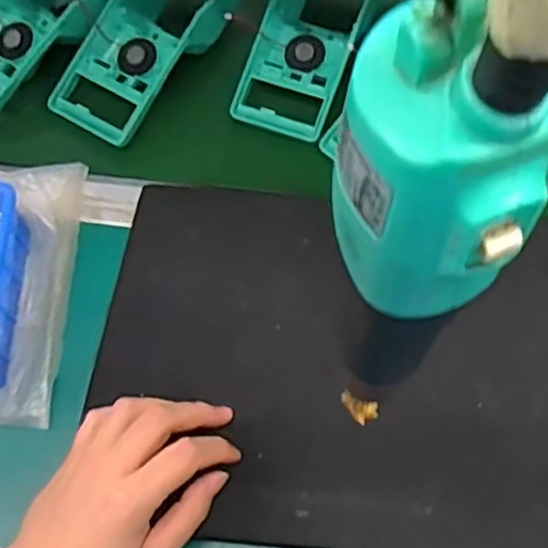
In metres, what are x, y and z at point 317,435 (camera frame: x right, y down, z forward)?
(0.030, 0.108, 0.439)

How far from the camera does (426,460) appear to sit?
0.42 metres

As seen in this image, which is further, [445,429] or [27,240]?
[27,240]

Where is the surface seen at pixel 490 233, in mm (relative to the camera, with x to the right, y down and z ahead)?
(39, -7, 118)

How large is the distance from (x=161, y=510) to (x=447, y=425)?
189 millimetres

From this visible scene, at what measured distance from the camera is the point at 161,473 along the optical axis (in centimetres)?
37.6

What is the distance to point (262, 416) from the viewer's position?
0.45 meters

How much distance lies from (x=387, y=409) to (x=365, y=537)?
8.3cm

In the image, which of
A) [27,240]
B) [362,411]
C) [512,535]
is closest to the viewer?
[362,411]

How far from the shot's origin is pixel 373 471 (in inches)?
16.66

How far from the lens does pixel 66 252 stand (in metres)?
0.52

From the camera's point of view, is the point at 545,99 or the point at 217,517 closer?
the point at 545,99

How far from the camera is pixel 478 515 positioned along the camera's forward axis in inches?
15.88

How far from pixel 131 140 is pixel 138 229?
10.9 centimetres

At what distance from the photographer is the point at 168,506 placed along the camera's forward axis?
0.40 meters

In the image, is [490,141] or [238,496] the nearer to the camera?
[490,141]

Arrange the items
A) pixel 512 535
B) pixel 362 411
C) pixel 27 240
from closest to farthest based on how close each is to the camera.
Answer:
pixel 362 411, pixel 512 535, pixel 27 240

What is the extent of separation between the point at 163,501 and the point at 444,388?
0.636ft

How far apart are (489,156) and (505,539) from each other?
360 millimetres

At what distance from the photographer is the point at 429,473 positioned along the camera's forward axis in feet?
1.37

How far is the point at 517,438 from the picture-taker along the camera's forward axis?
41.8cm

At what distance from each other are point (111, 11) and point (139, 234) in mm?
218

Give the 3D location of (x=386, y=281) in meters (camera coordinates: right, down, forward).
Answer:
(0.024, 0.002, 0.143)
